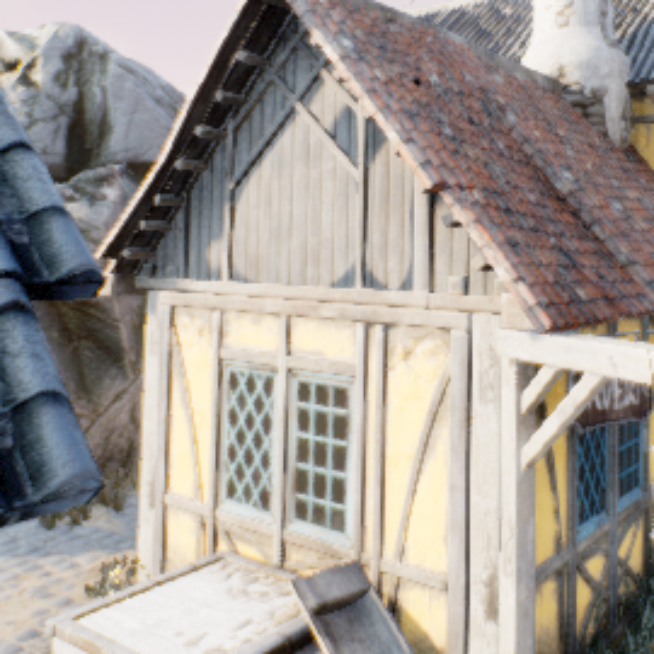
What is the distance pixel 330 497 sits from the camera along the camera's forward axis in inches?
263

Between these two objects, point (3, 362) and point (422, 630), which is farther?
point (422, 630)

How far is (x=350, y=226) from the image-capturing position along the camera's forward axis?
637 centimetres

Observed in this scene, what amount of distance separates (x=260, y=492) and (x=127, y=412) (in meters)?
5.54

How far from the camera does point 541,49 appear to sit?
34.1 feet

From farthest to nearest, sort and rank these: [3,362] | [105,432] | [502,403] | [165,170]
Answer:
[105,432]
[165,170]
[502,403]
[3,362]

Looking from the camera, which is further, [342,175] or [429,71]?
[429,71]

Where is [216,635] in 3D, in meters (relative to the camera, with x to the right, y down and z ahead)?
(-0.70, 2.08, 6.01)

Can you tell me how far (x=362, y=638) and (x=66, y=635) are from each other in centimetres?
205

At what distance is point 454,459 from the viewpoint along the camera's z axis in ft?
18.9

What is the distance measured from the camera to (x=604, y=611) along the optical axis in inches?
275

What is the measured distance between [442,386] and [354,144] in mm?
2087

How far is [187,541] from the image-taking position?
7962 mm

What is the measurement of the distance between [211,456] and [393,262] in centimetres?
270

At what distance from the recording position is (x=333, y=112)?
641 cm

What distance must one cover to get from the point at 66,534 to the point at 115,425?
2.15 m

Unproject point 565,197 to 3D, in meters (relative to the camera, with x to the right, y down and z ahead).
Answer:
(2.30, -1.25, 7.08)

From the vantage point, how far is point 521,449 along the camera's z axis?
5.40 meters

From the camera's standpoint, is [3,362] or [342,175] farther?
[342,175]

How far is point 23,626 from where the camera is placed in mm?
8054

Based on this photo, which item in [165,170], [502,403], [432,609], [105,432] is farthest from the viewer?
[105,432]

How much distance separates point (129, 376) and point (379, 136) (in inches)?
287

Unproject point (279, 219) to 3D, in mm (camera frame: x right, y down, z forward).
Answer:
(-379, -989, 6916)
